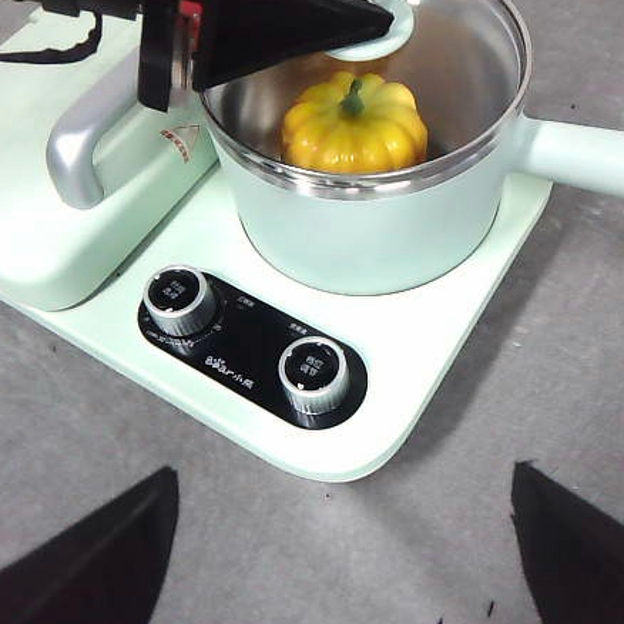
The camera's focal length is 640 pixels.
up or down in the cam view to aim at the pumpkin
=> up
How far does the hand have to reach forward to get level with the pumpkin, in cm? Digits only.
=> 25.1
How far laterally do the gripper fingers have to travel to be aligned with the pumpkin, in cm? Digits only. Positive means right.
=> 0.7
